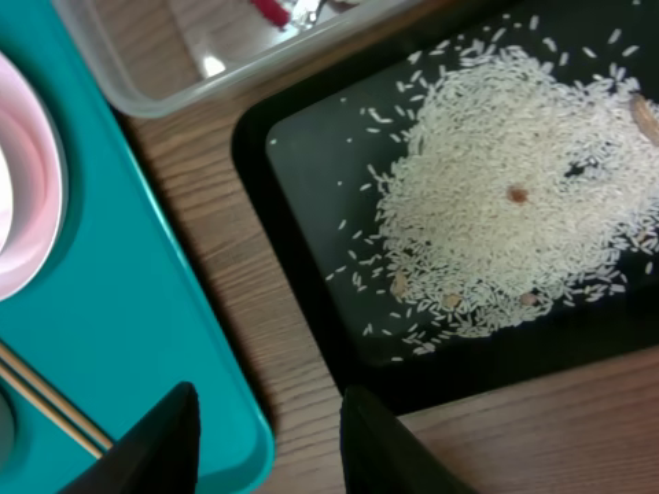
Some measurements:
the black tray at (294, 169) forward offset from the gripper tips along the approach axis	19.0 cm.
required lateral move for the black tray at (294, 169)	Right.
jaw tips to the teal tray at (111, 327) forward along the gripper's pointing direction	19.3 cm.
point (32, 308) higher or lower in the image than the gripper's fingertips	Higher.
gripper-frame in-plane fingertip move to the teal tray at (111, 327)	11.3 cm to the left and 11.5 cm down.
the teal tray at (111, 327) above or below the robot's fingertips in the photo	Above.
